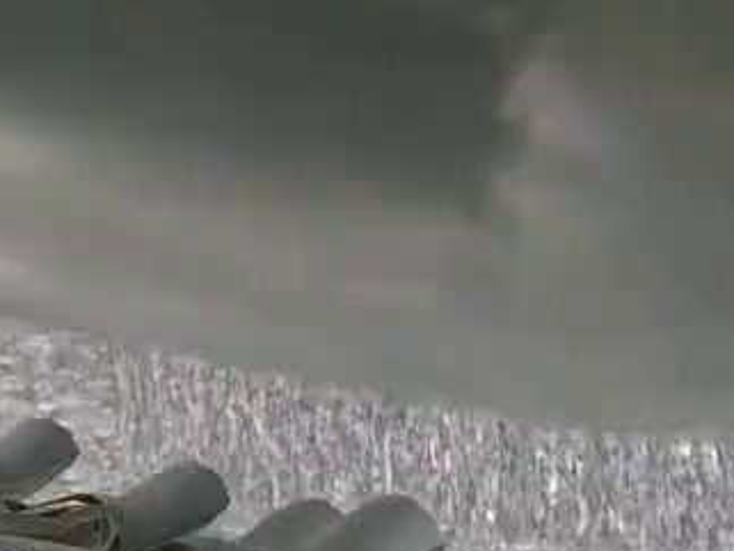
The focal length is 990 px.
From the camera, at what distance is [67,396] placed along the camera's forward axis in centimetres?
84.7

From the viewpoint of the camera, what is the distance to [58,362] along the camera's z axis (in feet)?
2.79

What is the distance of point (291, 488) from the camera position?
2.545ft

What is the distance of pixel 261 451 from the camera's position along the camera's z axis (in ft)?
2.56

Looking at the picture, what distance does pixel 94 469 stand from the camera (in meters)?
0.84

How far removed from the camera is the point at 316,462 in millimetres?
765
